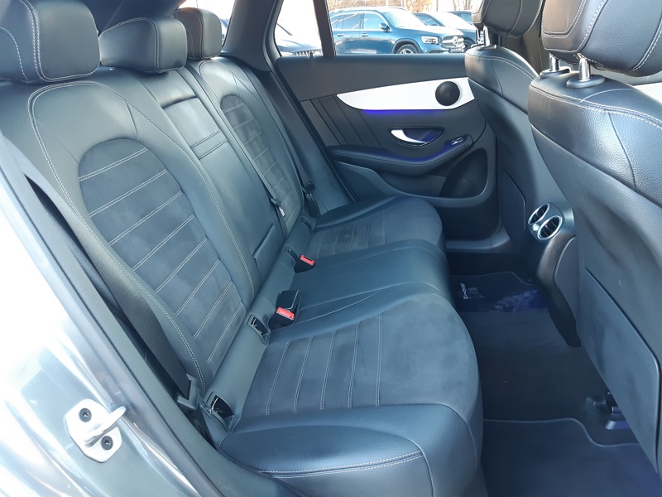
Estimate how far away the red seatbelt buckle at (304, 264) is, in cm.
152.2
